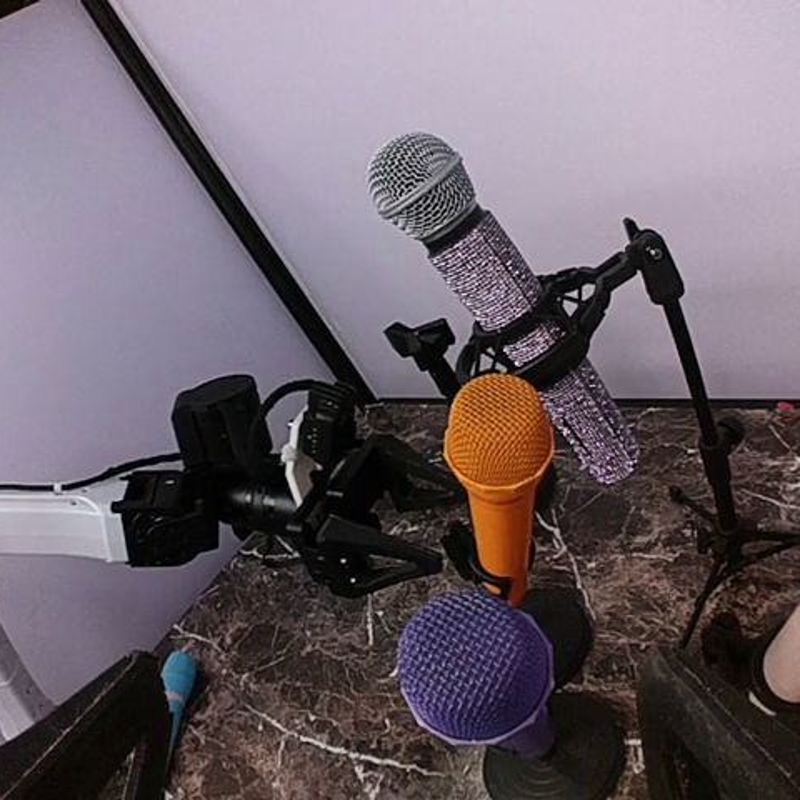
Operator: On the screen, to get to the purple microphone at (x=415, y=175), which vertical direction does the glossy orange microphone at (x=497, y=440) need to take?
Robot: up
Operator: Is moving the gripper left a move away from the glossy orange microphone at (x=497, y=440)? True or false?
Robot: True
